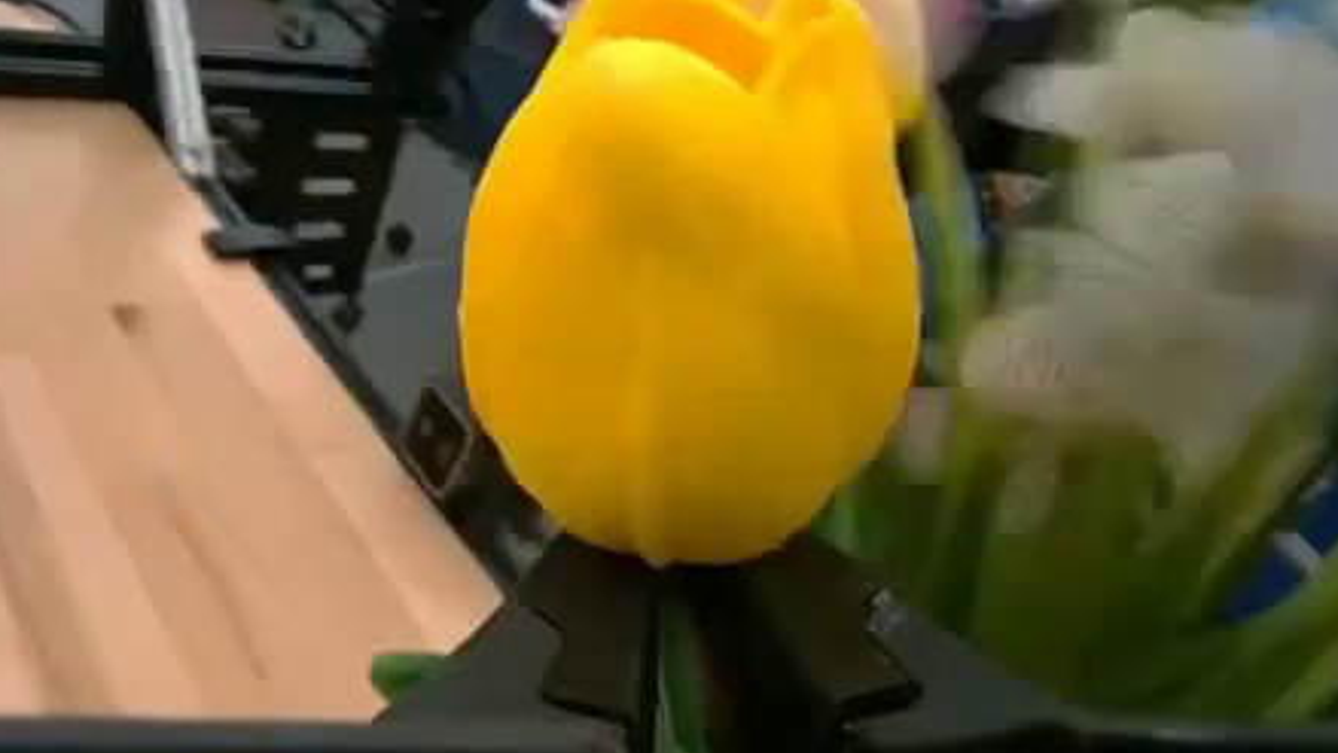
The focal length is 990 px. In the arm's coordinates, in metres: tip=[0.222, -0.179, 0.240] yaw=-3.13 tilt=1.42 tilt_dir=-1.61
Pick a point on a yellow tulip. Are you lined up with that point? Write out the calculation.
Yellow tulip: pixel (693, 303)
Where the gripper would land if it went straight down: below the image
Offset right in the image: about -0.012 m
Offset up in the image: about -0.014 m (measured in the arm's xy plane; from this camera angle, the point appears above the landing spot)
Image right, in the arm's axes = (cos(yaw), sin(yaw)) = (cos(-3.13), sin(-3.13)) = (-1.000, -0.012)
Image up, in the arm's axes = (-sin(yaw), cos(yaw)) = (0.012, -1.000)
Move = offset right * image right + offset up * image up = -0.012 * (-1.000, -0.012) + (-0.014) * (0.012, -1.000) = (0.012, 0.014) m
Target = tip + move = (0.222, -0.179) + (0.012, 0.014) = (0.234, -0.165) m
Distance to move = sqrt(0.012^2 + 0.014^2) = 0.018 m
Lined up (within 0.02 m)? 0.018 < 0.02, so yes
